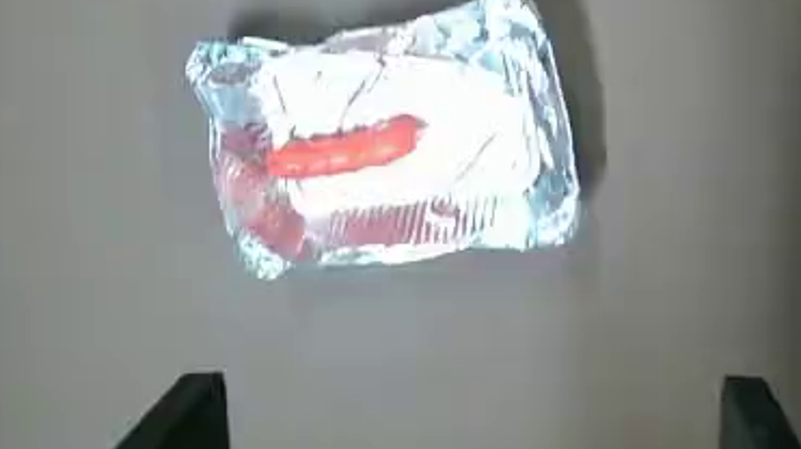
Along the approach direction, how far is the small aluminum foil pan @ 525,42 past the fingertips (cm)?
approximately 35.1 cm
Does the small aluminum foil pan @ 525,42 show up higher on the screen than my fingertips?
yes
